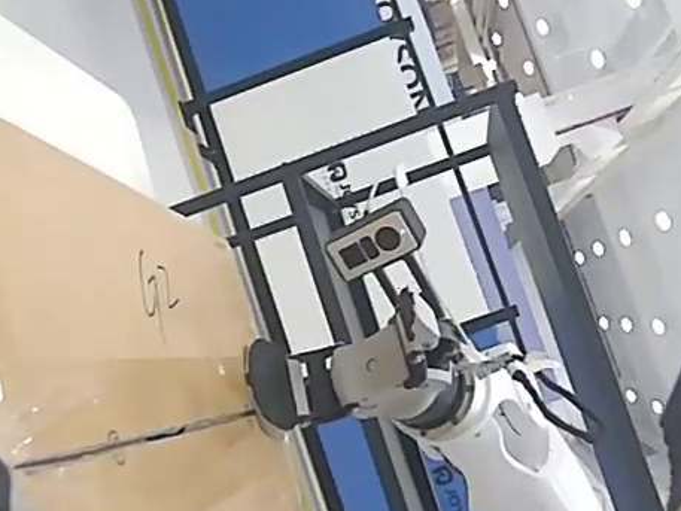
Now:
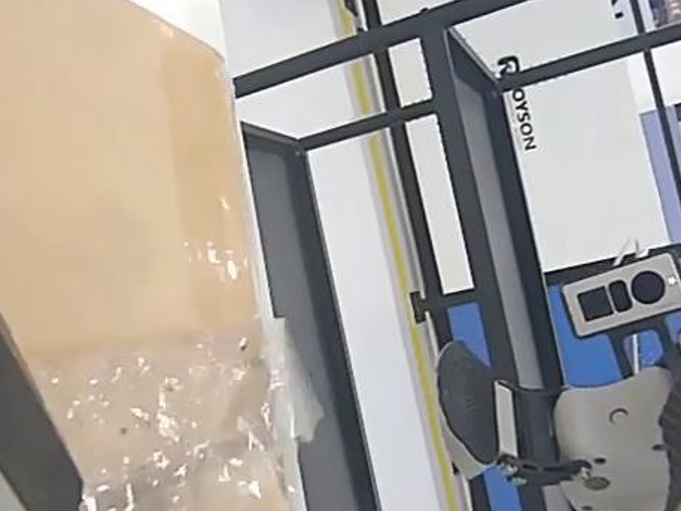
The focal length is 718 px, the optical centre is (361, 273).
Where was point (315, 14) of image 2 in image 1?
[160, 135]
